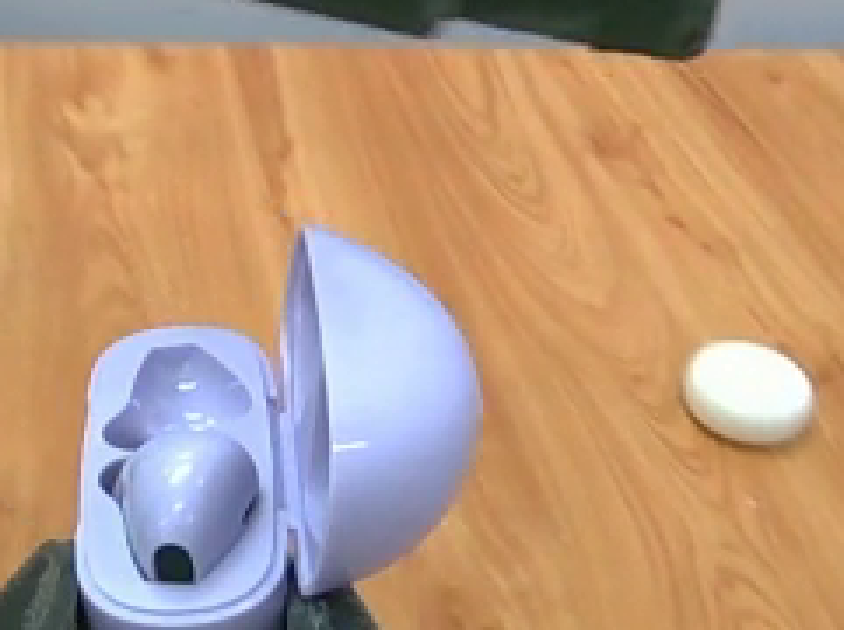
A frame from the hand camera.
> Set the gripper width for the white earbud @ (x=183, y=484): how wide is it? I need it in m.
Around 0.013 meters.
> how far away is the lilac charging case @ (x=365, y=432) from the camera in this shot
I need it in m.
Around 0.123 meters.
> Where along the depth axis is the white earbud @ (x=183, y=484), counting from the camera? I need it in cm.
Around 12.8 centimeters.
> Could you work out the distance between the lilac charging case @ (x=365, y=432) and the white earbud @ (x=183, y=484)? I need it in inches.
Around 0.7 inches.
